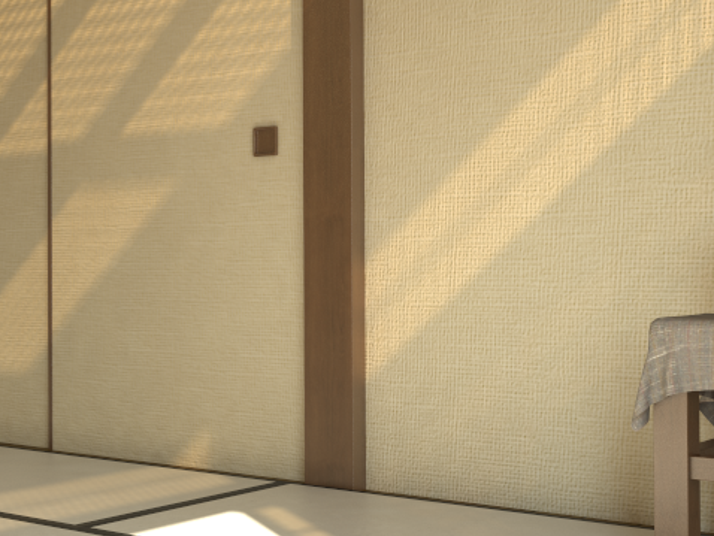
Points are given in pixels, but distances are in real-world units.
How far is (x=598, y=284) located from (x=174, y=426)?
5.56 feet

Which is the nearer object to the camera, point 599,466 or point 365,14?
point 599,466

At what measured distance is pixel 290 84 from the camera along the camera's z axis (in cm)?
448

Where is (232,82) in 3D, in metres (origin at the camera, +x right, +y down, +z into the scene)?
(-0.44, -0.65, 4.62)

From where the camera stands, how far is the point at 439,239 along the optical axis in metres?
4.17

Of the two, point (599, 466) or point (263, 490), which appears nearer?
point (599, 466)

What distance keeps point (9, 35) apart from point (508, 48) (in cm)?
226

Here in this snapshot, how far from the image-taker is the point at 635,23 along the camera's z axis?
3824 millimetres

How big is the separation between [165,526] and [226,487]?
0.66m

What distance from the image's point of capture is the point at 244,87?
15.1 ft

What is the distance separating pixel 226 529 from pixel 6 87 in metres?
2.49

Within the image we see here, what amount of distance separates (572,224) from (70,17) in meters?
2.23

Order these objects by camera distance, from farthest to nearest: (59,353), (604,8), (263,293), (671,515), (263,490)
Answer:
(59,353) → (263,293) → (263,490) → (604,8) → (671,515)

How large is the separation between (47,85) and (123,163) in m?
0.55

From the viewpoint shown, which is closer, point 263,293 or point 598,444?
point 598,444

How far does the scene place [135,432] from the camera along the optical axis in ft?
16.0

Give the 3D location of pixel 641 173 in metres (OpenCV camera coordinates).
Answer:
(0.79, -0.26, 3.82)

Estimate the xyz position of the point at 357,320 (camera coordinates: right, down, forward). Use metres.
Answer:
(0.00, 0.17, 4.28)

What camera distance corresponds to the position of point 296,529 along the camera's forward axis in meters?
3.60

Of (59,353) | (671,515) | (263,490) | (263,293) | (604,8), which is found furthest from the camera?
(59,353)

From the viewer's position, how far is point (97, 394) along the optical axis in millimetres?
4985

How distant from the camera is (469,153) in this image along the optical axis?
13.5 feet

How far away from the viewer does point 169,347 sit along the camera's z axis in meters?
4.78
